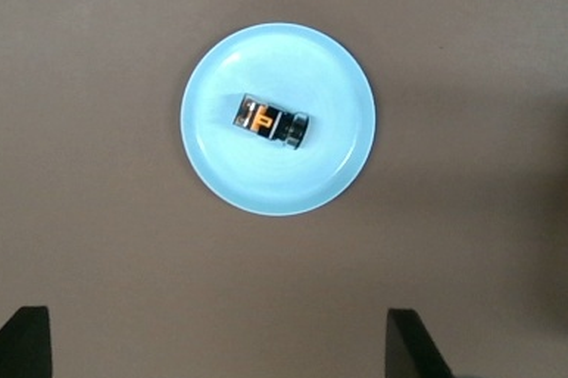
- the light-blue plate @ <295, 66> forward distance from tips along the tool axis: 39.4 cm
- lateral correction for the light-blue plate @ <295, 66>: Right
